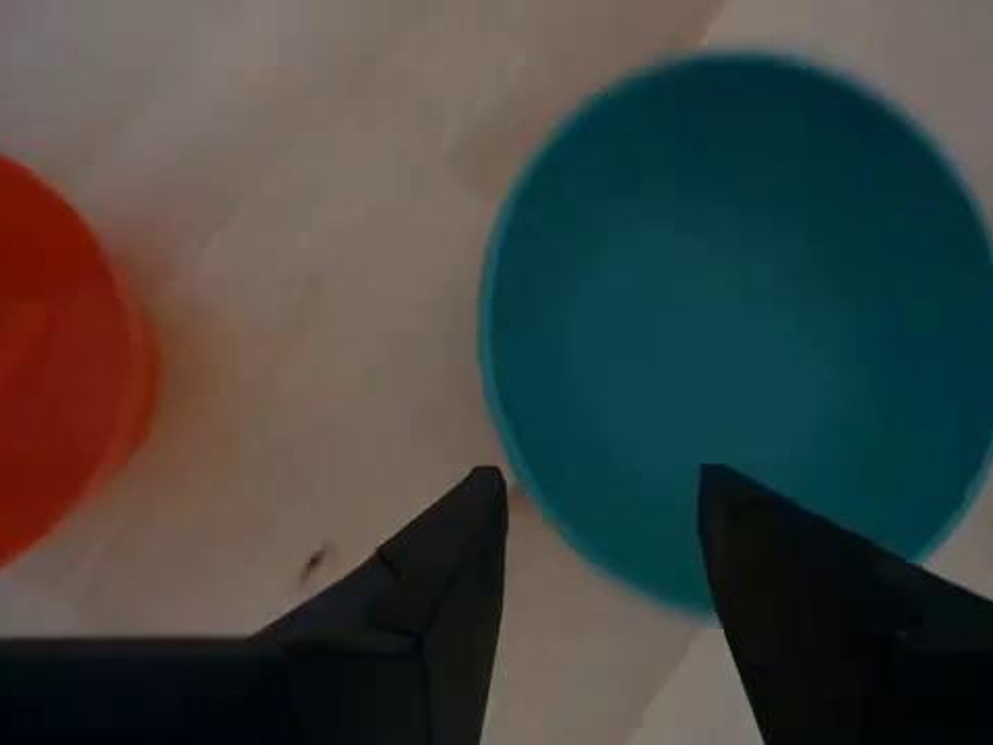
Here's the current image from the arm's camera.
Operator: If the photo were flipped vertically, which side would the blue bowl at [745, 307] be on, left or right?
Robot: Right.
Operator: Splitting the photo down the middle, which half would be wrong to throw away if the part of the blue bowl at [745, 307] is needed, left or right?
Robot: Right.
